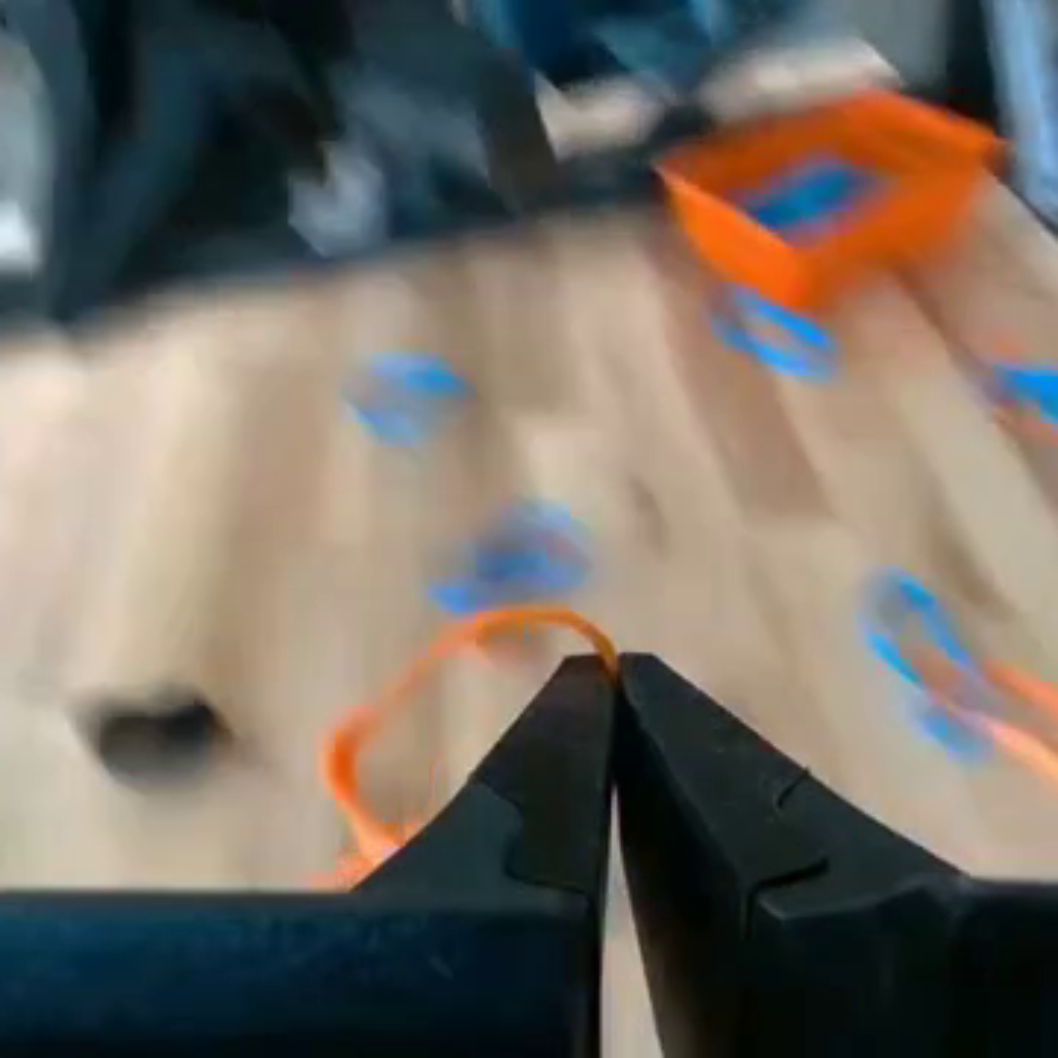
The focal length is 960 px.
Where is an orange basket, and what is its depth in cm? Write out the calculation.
Pixel: (924, 157)
Edges: (694, 248), (1001, 145)
Size in the image = √((1001 - 694)² + (248 - 145)²) = 324 px
True size ≈ 17.0 cm
Depth = focal length × true size / size in the image = 960 × 17.0 / 324 = 50.4 cm
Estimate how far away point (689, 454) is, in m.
0.46
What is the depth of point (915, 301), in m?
0.52
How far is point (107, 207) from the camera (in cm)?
22.5
